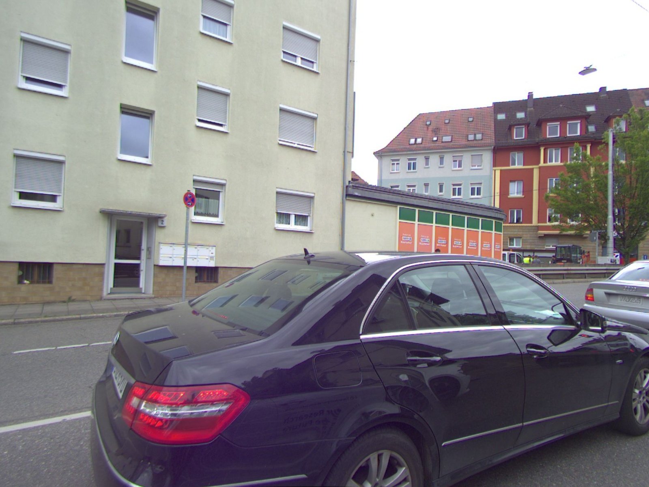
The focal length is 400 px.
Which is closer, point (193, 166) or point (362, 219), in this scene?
point (193, 166)

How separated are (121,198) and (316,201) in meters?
6.75

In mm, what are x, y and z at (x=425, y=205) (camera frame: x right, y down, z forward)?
(4609, -1654, 18561)

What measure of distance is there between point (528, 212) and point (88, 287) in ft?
158

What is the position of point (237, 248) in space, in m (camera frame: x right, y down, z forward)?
(-2.92, 0.15, 13.23)

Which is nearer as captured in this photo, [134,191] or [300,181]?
[134,191]

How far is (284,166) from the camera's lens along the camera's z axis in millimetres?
14258

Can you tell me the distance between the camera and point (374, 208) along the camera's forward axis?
1684 centimetres

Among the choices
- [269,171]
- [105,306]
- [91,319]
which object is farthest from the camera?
[269,171]

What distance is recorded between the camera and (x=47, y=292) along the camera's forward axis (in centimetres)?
1017

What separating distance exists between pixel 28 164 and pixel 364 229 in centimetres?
1140

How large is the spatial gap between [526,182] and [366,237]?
3907 centimetres

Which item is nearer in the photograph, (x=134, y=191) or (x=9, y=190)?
(x=9, y=190)

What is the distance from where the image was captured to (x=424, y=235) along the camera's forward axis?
60.8 feet

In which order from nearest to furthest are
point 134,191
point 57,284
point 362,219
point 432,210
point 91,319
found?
1. point 91,319
2. point 57,284
3. point 134,191
4. point 362,219
5. point 432,210

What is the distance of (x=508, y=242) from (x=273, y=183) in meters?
42.2

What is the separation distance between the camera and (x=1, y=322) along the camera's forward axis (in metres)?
7.87

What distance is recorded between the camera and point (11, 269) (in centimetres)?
975

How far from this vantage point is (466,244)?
20.3 metres

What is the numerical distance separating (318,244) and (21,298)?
923cm

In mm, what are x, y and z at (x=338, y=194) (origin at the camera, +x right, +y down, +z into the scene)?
(555, -1841, 15637)

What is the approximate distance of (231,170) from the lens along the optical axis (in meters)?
13.1

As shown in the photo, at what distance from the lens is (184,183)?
12.2 meters
